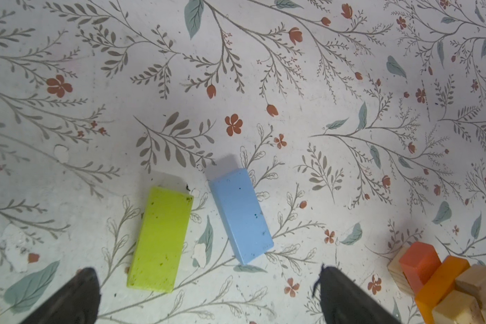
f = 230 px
If someone named the wrong side of the green block at 154,269 for the plain tan block at 479,282 from the camera's view, which side would the error say: left or right? Answer: left
Turn the image a quarter turn anticlockwise: which of the light blue block at 233,190 or the orange block at 439,286 is then nearer the right-hand edge? Answer: the orange block
After rotating the photo 90 degrees clockwise, is the light blue block at 233,190 higher or lower than the green block at 154,269? Answer: lower
Picture a shutter sliding up over the image from the bottom. Which gets covered first: the light blue block at 233,190 or the green block at 154,269? Answer: the green block
On which side should I place a label so it sits over the orange block at 439,286, right or left? Answer: right
